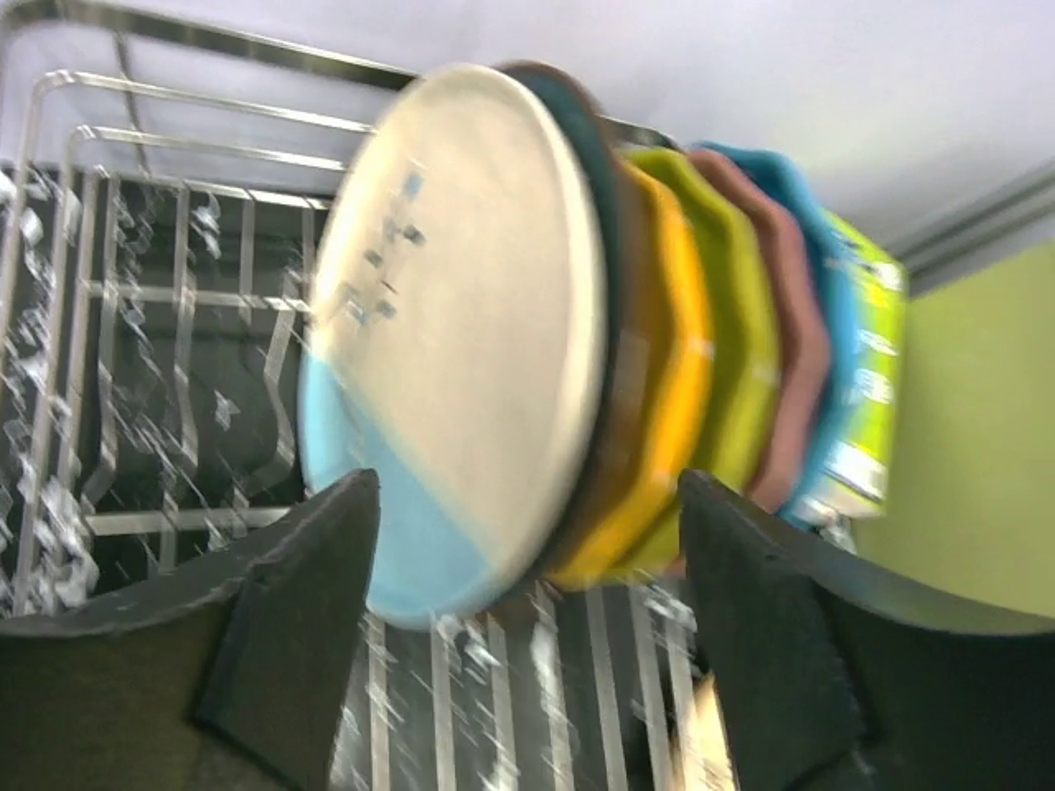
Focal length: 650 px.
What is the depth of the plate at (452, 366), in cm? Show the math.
Actual span ≈ 19.6 cm
Opposite edges: (417, 627), (493, 70)
Apparent span = sqrt((493 - 417)^2 + (627 - 70)^2) = 562 px
Depth = focal length * actual span / apparent span = 650 * 19.6 / 562 = 22.7 cm
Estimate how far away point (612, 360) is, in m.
0.18
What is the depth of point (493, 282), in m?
0.21
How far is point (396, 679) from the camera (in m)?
0.33
